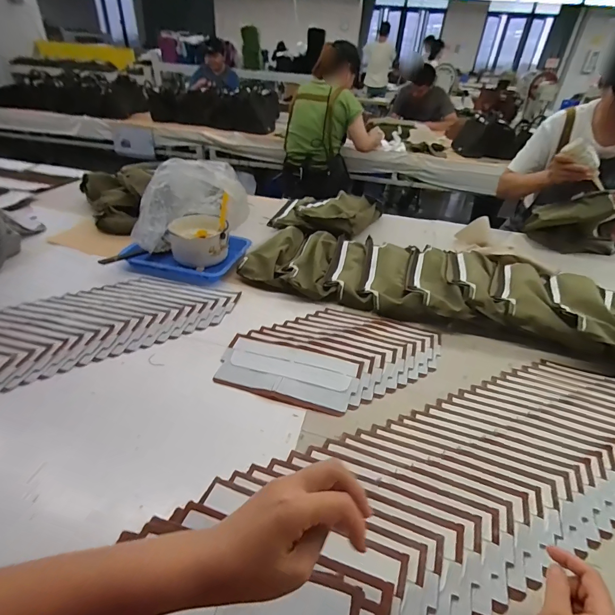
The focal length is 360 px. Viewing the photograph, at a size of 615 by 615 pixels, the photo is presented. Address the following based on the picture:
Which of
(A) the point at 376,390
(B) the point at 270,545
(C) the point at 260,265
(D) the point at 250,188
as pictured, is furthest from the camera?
(D) the point at 250,188

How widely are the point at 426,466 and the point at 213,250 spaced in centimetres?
67.5

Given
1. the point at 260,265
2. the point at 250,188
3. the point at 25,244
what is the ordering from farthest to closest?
the point at 250,188 → the point at 25,244 → the point at 260,265

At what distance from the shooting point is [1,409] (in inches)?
22.10

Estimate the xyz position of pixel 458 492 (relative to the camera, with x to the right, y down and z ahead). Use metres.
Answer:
(0.195, 0.238, 0.466)

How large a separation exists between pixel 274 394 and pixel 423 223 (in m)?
0.90

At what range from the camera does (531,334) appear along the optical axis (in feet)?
2.39

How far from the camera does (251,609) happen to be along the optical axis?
0.35 meters

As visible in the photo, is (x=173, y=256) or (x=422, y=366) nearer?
(x=422, y=366)

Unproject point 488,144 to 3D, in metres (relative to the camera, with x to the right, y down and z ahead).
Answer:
(1.161, -1.045, 2.321)

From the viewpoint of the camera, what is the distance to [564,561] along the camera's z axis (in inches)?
14.03

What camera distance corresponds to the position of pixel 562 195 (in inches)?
50.28

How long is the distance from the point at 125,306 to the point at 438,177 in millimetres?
2299

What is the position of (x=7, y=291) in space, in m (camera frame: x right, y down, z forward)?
(-0.735, -0.040, 0.885)

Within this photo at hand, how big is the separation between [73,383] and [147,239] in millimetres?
377

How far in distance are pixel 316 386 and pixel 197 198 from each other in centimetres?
63.3

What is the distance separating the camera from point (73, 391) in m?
0.59

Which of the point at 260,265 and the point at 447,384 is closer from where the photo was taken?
the point at 447,384

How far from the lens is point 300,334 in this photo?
72.8 cm

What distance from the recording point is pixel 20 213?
1.10m

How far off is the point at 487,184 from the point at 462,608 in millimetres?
2715

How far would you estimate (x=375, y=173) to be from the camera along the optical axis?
2.42 metres

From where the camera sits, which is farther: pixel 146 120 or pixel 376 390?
pixel 146 120
